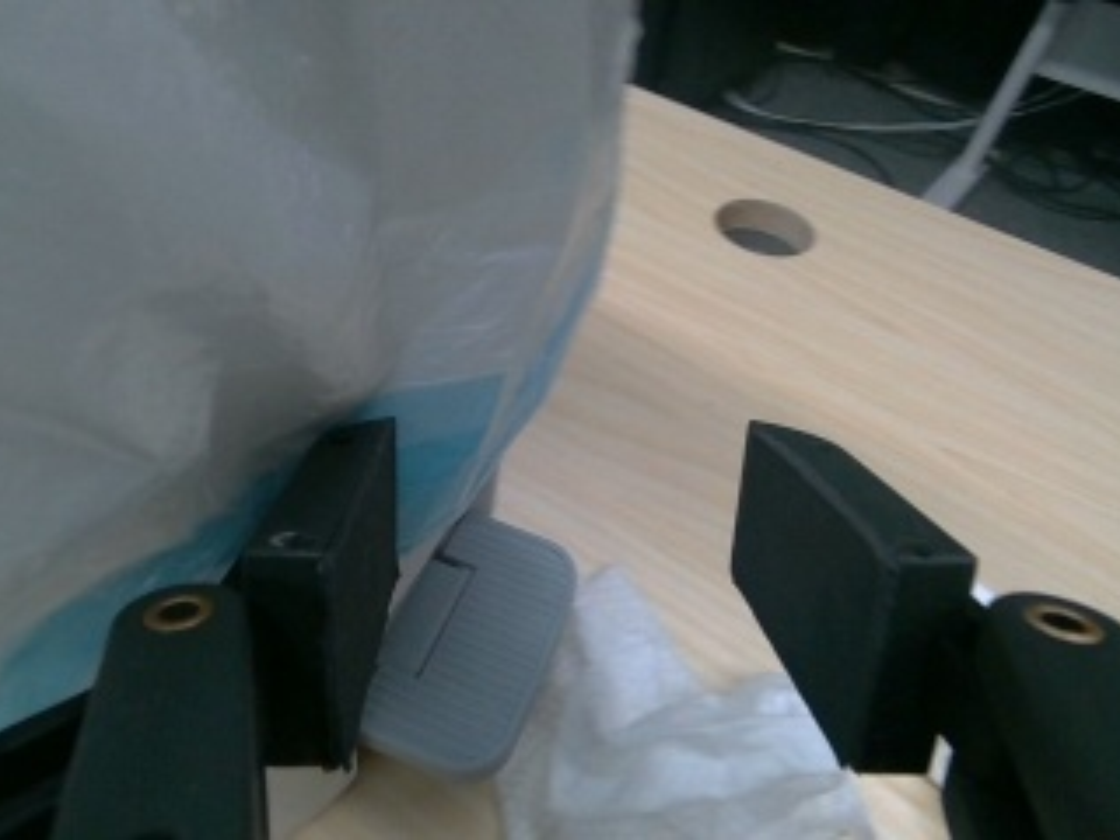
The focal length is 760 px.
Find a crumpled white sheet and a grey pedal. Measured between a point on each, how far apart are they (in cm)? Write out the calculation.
Crumpled white sheet: at (670, 736), depth ≈ 17.9 cm
Grey pedal: at (477, 638), depth ≈ 19.2 cm
Gap in the image plane ≈ 5.0 cm
Depth gap = 19.2 - 17.9 = 1.3 cm
Distance = √(gap in the image plane² + depth gap²) = √(5.0² + 1.3²) = 5.2 cm
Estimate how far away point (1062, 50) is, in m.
1.551
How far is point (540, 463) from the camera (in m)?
0.272
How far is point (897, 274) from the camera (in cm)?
35.9
